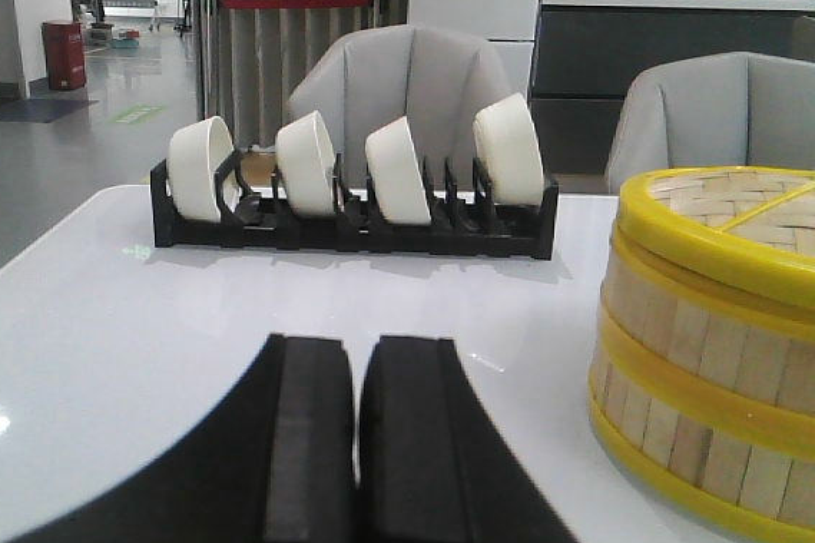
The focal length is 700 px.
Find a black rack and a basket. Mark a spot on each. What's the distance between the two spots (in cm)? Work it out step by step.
Black rack: pixel (479, 225), depth ≈ 72.4 cm
Basket: pixel (702, 374), depth ≈ 35.2 cm
Gap across the image ≈ 8.9 cm
Depth gap = 72.4 - 35.2 = 37.2 cm
Total distance = √(gap across the image² + depth gap²) = √(8.9² + 37.2²) = 38.2 cm
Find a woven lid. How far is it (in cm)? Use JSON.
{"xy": [736, 225], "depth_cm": 35.3}
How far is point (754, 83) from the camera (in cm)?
105.9
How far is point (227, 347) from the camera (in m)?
0.530
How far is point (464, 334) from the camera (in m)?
0.555
